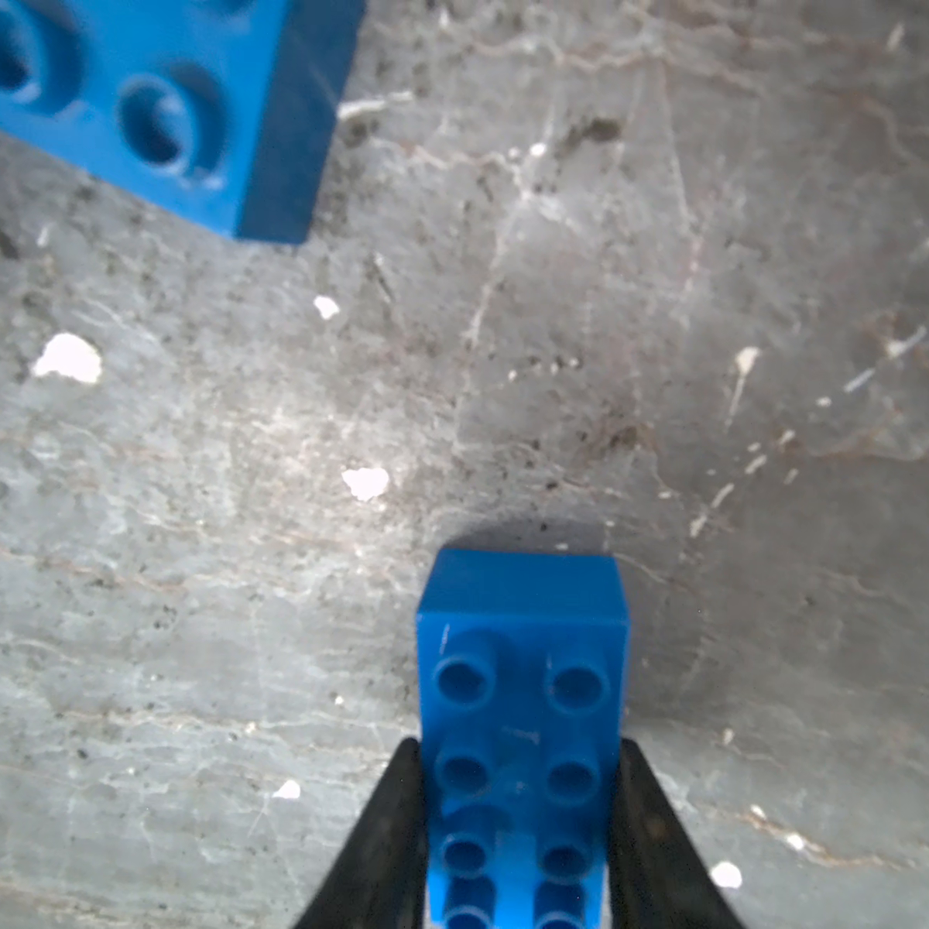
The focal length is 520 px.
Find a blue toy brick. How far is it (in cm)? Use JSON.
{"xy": [525, 621], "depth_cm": 7.7}
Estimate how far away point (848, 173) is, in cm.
7.3
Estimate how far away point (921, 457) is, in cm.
8.5
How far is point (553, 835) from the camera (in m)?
0.085
